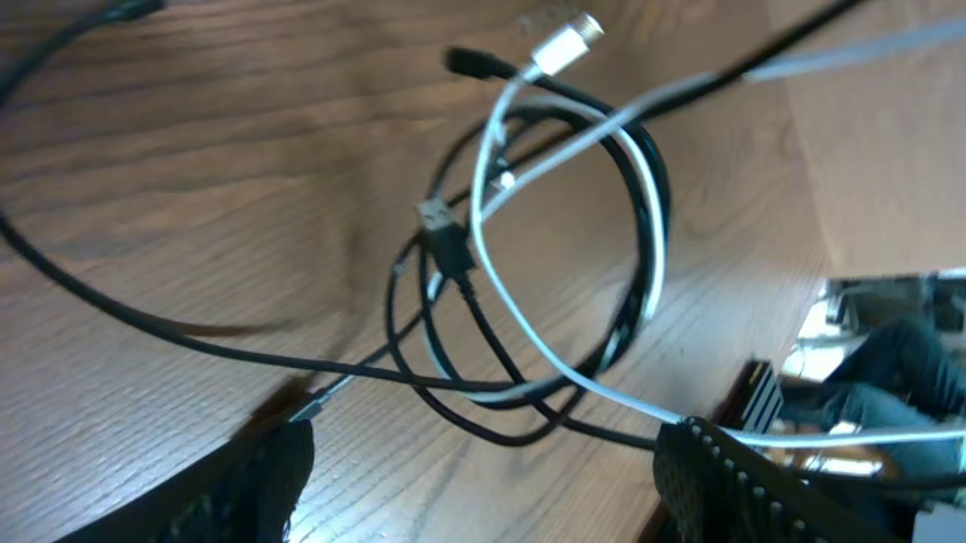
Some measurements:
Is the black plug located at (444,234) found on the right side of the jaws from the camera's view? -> No.
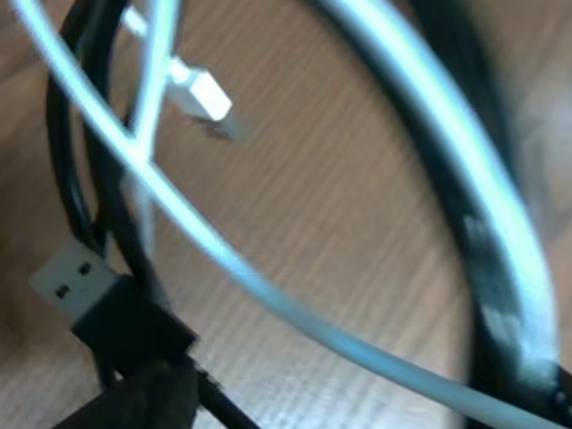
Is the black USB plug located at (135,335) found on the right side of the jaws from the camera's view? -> No.
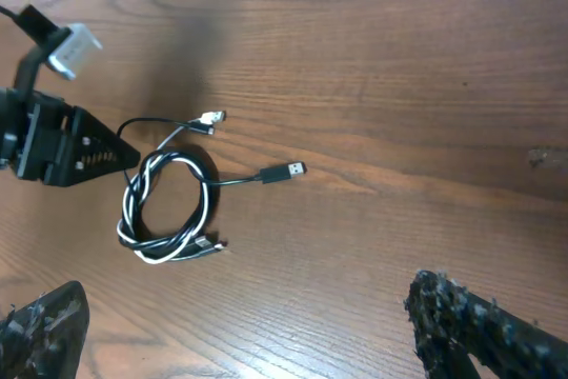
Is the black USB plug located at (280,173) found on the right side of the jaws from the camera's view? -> Yes.
